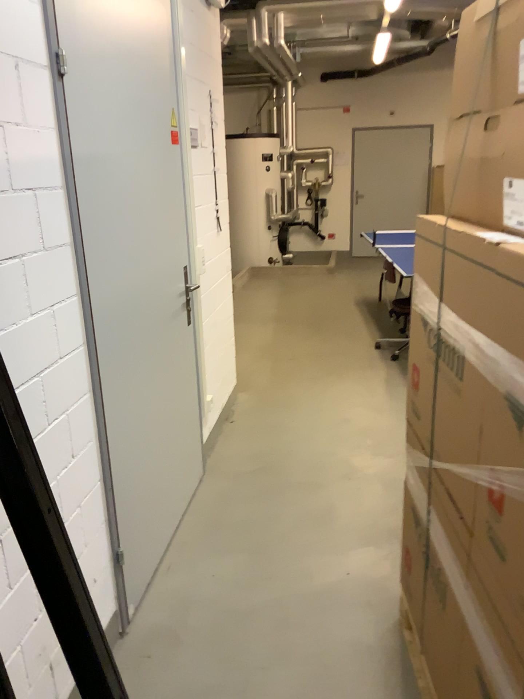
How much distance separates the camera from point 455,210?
4.56 feet

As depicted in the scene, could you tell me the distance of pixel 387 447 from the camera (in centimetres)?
317

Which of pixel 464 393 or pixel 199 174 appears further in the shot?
pixel 199 174

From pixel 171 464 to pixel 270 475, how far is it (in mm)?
694

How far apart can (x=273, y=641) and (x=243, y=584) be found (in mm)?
295

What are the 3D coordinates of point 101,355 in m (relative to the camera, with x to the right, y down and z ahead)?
(-0.48, 0.04, 1.75)

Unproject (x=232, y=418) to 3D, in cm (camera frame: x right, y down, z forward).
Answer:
(-18, 47, 362)

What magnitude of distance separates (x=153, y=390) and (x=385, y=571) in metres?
1.13

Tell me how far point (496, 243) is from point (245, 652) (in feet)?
5.00

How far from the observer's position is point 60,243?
1.52 m

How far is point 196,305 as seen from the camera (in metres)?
2.73

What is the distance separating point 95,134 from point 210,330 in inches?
59.8

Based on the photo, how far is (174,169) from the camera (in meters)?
2.41

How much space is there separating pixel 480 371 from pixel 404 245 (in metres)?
3.76

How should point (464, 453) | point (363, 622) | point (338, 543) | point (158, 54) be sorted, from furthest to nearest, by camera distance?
point (338, 543), point (158, 54), point (363, 622), point (464, 453)

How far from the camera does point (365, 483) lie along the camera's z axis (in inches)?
112

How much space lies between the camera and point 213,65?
9.37ft

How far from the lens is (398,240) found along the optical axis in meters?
4.77

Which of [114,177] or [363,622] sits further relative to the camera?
[363,622]

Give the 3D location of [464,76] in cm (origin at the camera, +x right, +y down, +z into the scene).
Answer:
(49, -64, 139)

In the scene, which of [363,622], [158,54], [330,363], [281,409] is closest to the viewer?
[363,622]

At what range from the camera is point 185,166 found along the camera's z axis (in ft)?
8.54
